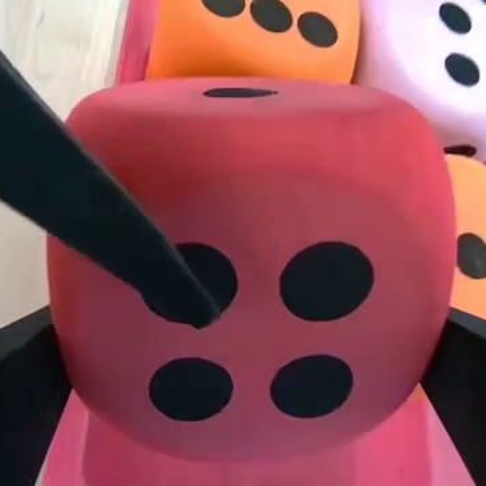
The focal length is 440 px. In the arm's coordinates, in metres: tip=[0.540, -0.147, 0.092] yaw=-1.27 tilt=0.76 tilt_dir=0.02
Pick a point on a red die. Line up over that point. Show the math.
Red die: at (243, 257)
Spot straight below the gripper: (247, 317)
Offset right in the picture ≈ -0.014 m
Offset up in the picture ≈ 0.002 m
Picture right, in the arm's axes = (cos(yaw), sin(yaw)) = (cos(-1.27), sin(-1.27)) = (0.296, -0.955)
Picture up, in the arm's axes = (-sin(yaw), cos(yaw)) = (0.955, 0.296)
Move = offset right × picture right + offset up × picture up = -0.014 × (0.296, -0.955) + 0.002 × (0.955, 0.296) = (-0.002, 0.014) m
Goal = tip + move = (0.540, -0.147) + (-0.002, 0.014) = (0.538, -0.133) m
Distance to move = √((-0.002)² + 0.014²) = 0.014 m
Already lined up (within 0.02 m)? 0.014 < 0.02, so yes
